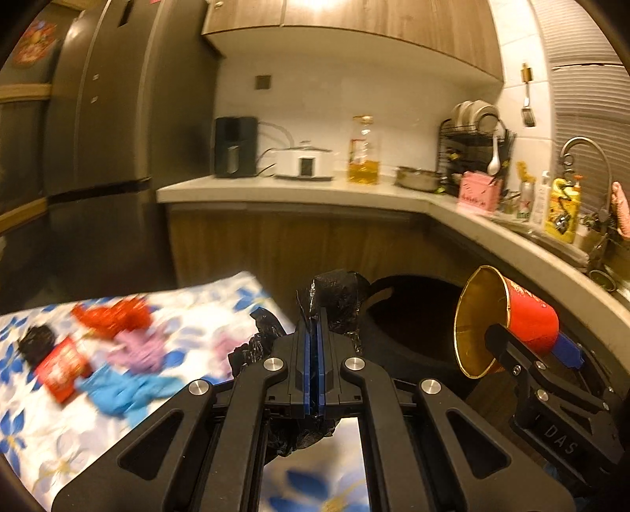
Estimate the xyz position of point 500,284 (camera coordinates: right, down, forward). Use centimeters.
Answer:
(13.7, 1.9, 14.0)

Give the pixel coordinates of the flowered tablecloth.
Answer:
(39, 433)

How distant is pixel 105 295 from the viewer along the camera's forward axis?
0.766m

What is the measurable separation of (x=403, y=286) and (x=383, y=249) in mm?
481

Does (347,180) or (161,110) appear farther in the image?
(347,180)

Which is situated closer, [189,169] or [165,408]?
[165,408]

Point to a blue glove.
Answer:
(118,390)

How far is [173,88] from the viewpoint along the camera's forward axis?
0.661 meters

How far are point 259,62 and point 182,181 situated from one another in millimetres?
816

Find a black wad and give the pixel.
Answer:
(37,341)

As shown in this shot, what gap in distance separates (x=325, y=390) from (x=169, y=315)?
0.394 m

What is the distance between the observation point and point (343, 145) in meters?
1.228

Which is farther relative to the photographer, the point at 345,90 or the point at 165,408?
the point at 345,90

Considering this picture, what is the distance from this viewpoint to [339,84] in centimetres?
109.5

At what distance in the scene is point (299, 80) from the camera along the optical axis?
1.079m

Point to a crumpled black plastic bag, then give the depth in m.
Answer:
(337, 294), 0.124 m

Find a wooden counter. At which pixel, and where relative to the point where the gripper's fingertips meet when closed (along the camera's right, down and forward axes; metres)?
(315, 193), offset (0.006, -0.244, 0.645)

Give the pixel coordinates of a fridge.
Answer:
(99, 158)

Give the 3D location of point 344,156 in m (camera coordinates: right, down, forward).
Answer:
(0.167, -0.558, 1.250)

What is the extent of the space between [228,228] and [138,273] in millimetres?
396

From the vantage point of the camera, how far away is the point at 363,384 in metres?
0.069

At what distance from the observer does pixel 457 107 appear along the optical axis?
0.932m

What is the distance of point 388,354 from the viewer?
246 mm
